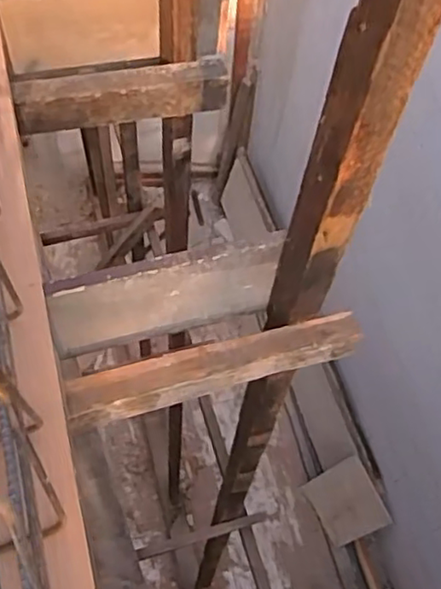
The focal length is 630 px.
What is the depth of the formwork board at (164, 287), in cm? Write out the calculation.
Endpoints: (51, 323), (277, 267)
Physical span ~ 31.1 cm
Span in the image = sqrt((277 - 51)**2 + (323 - 267)**2) = 233 px
Distance = focal length * physical span / span in the image = 630 * 31.1 / 233 = 84.1 cm
